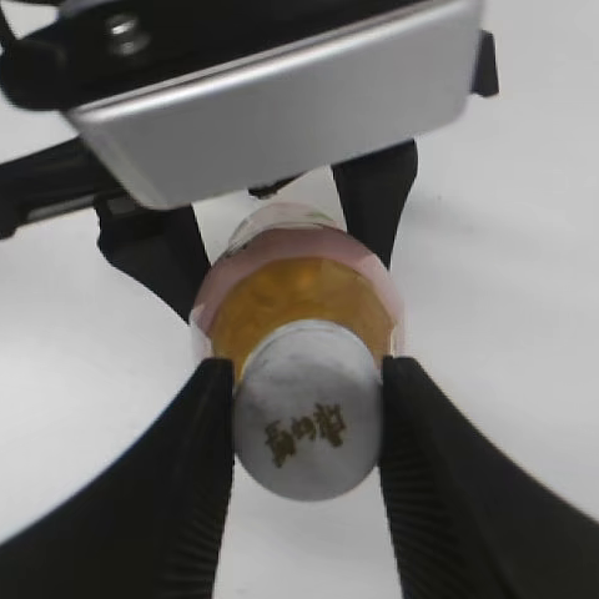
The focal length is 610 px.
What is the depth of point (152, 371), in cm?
31.3
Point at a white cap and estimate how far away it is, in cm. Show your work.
Position in the image: (308, 402)
Endpoints: (307, 320), (307, 499)
Span in pixels = 499 - 320 = 179 px
Actual span ~ 3.1 cm
Distance = focal length * actual span / span in pixels = 610 * 3.1 / 179 = 10.6 cm
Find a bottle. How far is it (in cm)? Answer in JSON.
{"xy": [308, 448], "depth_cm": 10.5}
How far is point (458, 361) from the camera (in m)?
0.351
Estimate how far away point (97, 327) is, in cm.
31.2
